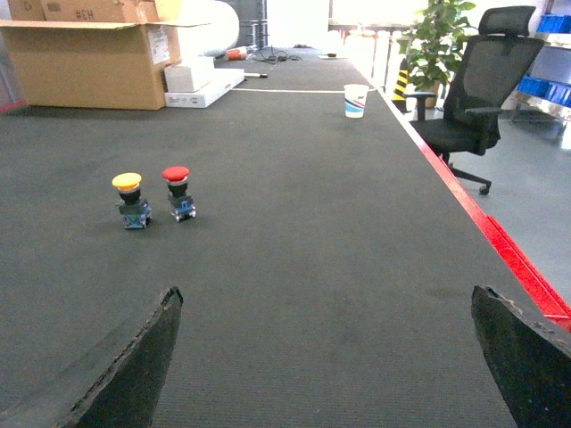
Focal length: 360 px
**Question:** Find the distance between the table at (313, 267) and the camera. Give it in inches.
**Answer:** Roughly 18.4 in

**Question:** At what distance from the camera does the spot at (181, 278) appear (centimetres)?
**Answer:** Roughly 44.5 cm

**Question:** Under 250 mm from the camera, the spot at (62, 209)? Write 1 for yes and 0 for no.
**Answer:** 0

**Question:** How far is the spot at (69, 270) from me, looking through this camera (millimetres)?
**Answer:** Roughly 458 mm

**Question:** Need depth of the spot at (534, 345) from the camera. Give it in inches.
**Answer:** Roughly 3.1 in

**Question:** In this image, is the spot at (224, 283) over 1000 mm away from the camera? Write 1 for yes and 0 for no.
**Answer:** 0

